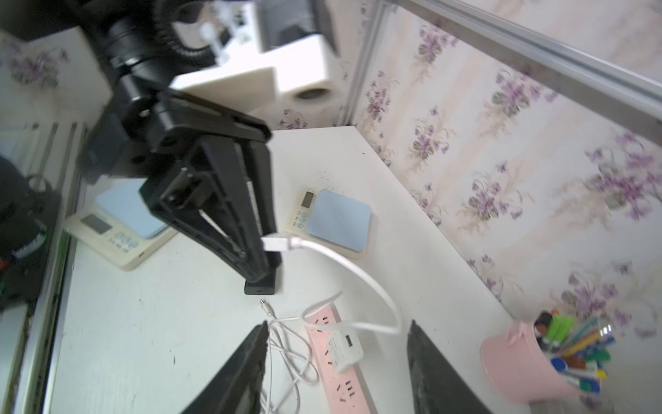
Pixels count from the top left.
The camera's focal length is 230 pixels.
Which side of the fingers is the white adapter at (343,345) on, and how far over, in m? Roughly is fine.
right 0.01 m
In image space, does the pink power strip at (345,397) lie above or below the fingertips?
below
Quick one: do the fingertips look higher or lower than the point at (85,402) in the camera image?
higher
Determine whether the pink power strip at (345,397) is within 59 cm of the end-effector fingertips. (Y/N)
Y
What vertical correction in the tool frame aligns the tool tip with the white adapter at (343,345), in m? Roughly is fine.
down 0.19 m
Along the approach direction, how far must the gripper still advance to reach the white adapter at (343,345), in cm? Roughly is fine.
around 13 cm
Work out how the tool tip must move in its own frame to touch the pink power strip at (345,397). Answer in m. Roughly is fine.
right 0.02 m, down 0.26 m and forward 0.11 m
